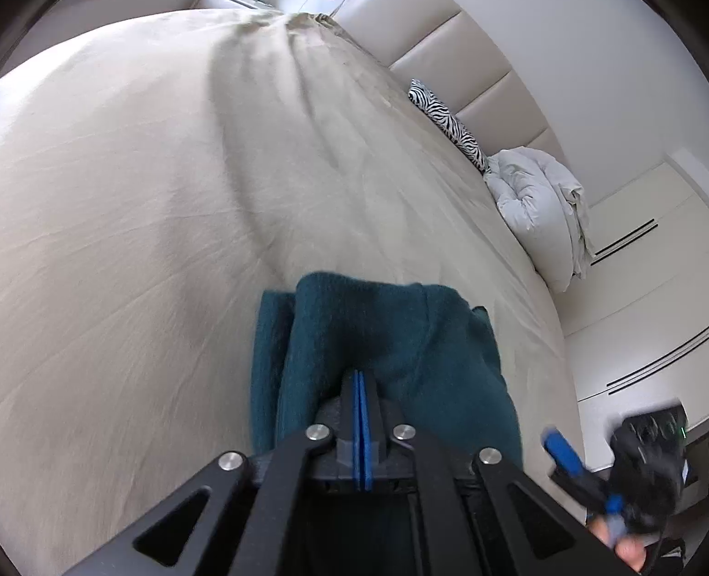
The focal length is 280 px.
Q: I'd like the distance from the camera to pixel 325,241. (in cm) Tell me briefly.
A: The photo places pixel 325,241 at a depth of 17.3 centimeters.
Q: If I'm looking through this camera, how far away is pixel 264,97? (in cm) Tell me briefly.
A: The camera's distance to pixel 264,97 comes out to 19.7 centimeters.
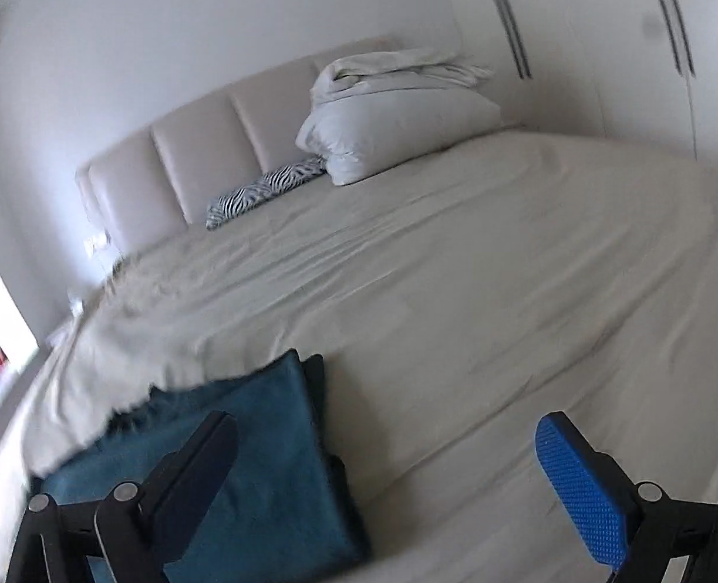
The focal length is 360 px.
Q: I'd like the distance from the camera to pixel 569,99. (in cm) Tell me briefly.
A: The photo places pixel 569,99 at a depth of 120.1 centimeters.
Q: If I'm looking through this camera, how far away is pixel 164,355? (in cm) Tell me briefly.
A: The camera's distance to pixel 164,355 comes out to 53.2 centimeters.
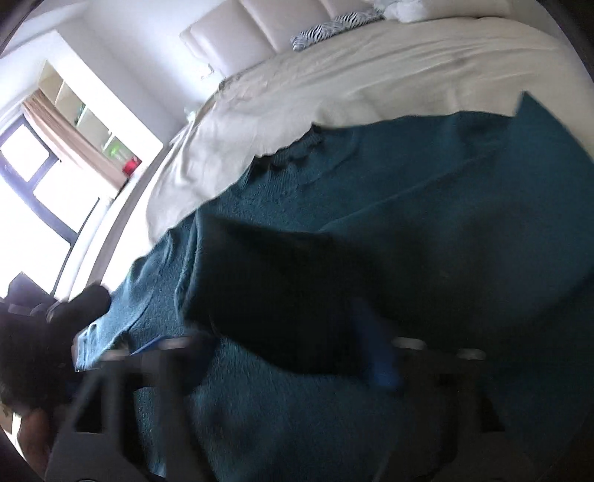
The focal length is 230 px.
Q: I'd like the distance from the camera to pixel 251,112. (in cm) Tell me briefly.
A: The photo places pixel 251,112 at a depth of 56.4 centimeters.
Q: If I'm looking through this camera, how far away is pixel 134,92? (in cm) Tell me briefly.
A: The camera's distance to pixel 134,92 comes out to 138.1 centimeters.
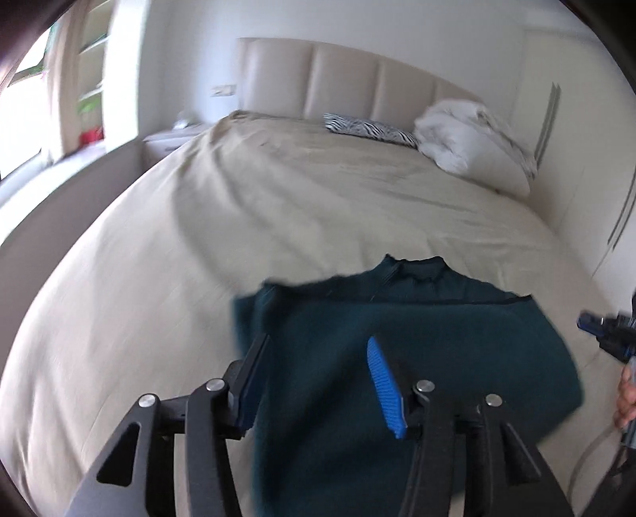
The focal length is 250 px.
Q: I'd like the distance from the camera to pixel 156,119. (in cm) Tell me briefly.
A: The photo places pixel 156,119 at a depth of 125.9 centimeters.
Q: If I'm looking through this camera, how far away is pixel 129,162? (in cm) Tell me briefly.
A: The camera's distance to pixel 129,162 comes out to 105.0 centimeters.
